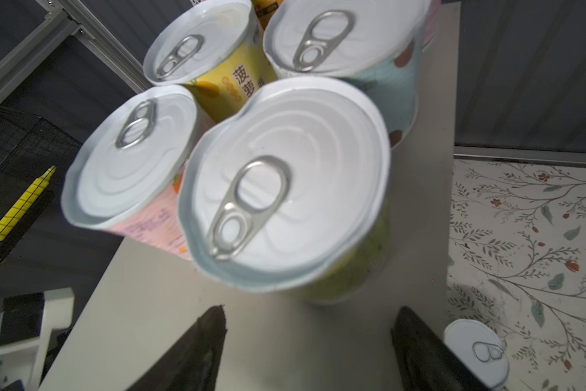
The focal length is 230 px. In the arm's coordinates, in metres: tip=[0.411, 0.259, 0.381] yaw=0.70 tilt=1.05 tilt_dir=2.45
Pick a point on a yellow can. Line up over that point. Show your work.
Yellow can: at (287, 186)
Where the gripper would land: (318, 322)
Offset right in the picture ≈ 0.007 m (measured parallel to the ground, though from here the point appears left of the landing spot)
Offset up in the picture ≈ 0.032 m
Picture right, in the arm's axes = (cos(yaw), sin(yaw)) = (cos(0.70), sin(0.70)) = (0.765, 0.644)
Picture up, in the arm's axes = (-sin(yaw), cos(yaw)) = (-0.644, 0.765)
Move = offset right × picture right + offset up × picture up = 0.007 × (0.765, 0.644) + 0.032 × (-0.644, 0.765) = (-0.015, 0.029) m
Target = tip + move = (0.411, 0.259) + (-0.015, 0.029) = (0.396, 0.288) m
Length of the move = √((-0.015)² + 0.029²) = 0.033 m
Lined up before the move (within 0.02 m)? 0.033 ≥ 0.02, so no
